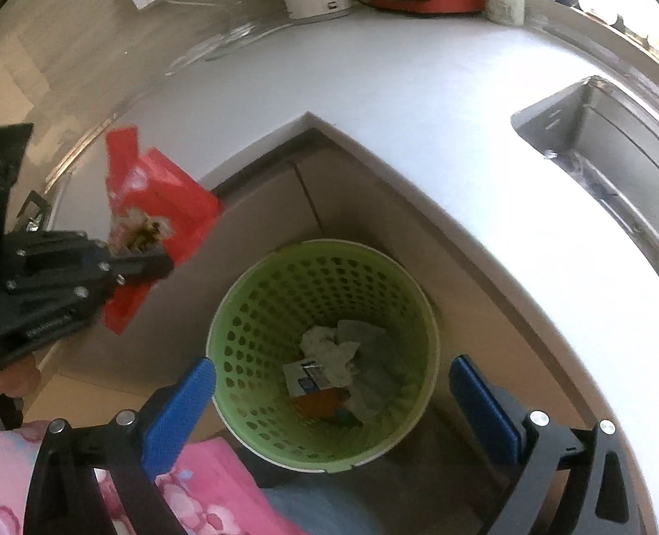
Q1. how far away is the small printed box seen at (307, 376) from the camera in this shot
(in mm)
A1. 451

Q2. please estimate depth for the basket seen at (259, 298)
(in mm)
A2. 380

Q3. Please estimate how far the basket seen at (259, 298) lies from the small printed box seen at (307, 376). (in mm)
A3. 168

Q4. What distance is there between the spot at (324, 382) and the spot at (395, 266)? (in mm)
A4. 241

Q5. Estimate depth: the spot at (326, 125). (in mm)
A5. 218

